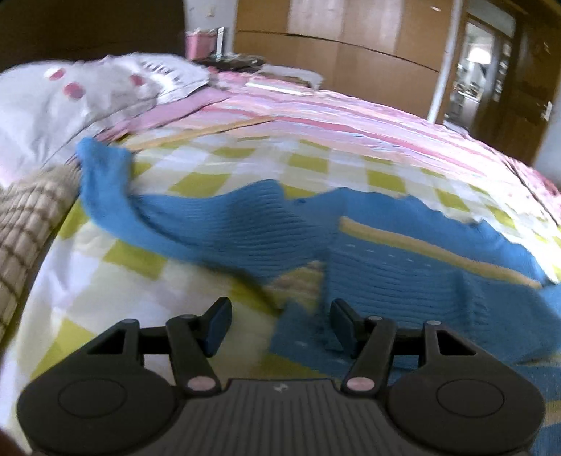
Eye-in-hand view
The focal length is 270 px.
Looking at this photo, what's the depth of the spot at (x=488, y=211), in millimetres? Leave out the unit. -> 348
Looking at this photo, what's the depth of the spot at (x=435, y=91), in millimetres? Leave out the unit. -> 1761
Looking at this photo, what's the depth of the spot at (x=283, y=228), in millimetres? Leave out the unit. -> 216
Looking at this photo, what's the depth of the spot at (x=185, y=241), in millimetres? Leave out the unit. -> 201
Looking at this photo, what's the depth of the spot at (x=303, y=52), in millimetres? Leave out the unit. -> 1813
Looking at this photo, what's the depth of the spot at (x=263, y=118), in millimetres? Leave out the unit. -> 609
